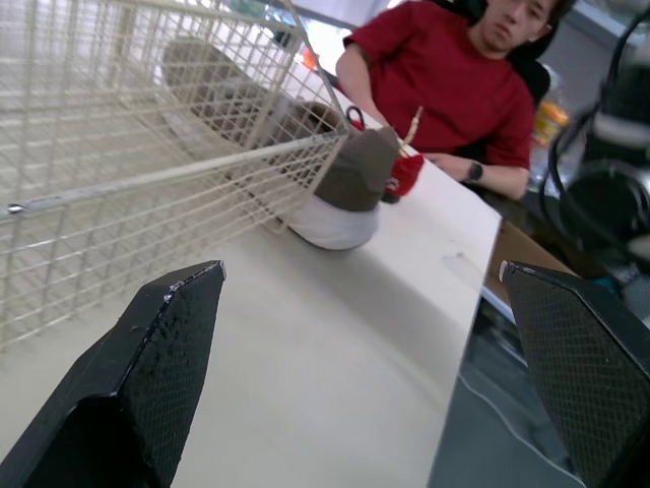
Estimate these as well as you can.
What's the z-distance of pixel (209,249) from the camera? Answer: 27.3cm
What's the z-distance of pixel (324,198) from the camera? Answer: 31.8cm
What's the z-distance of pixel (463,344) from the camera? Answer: 35.8cm
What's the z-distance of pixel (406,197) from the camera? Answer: 52.7cm
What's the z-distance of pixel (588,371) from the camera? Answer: 6.9cm
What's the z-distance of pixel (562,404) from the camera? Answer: 7.6cm
